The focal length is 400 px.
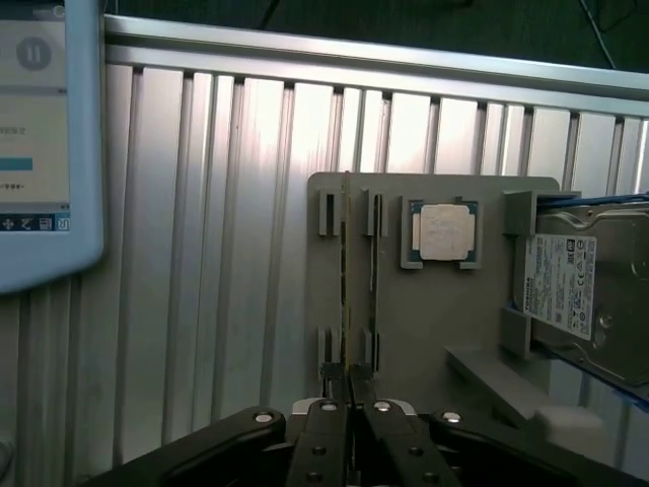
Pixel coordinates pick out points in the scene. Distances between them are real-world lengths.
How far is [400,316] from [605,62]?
129.8 centimetres

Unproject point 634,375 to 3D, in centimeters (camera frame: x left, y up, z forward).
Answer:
(-16.1, -6.6, 20.4)

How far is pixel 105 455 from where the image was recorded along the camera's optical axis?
0.328m

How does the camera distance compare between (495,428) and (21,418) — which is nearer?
(495,428)

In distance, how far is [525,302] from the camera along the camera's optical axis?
11.90 inches

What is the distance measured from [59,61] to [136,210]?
0.380ft

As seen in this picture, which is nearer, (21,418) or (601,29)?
(21,418)

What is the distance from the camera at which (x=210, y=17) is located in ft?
3.645

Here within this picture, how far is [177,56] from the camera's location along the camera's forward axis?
1.034 ft

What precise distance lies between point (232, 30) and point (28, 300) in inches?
10.67

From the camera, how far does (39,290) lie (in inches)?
12.53

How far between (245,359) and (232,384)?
2.3 centimetres

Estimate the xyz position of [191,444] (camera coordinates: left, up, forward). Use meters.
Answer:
(0.029, -0.042, 0.086)

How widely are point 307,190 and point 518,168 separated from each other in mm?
177

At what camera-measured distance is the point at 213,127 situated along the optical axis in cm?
31.9

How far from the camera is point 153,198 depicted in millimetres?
319

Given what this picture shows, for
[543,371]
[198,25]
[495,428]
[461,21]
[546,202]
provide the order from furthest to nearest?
[461,21], [543,371], [198,25], [546,202], [495,428]

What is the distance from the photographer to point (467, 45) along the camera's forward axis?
3.753ft

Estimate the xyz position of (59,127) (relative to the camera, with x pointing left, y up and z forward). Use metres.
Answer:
(0.189, 0.087, 0.282)

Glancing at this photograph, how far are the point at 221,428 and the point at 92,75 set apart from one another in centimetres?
29.0

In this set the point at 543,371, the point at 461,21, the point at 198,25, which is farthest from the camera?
the point at 461,21

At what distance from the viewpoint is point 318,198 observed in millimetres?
318
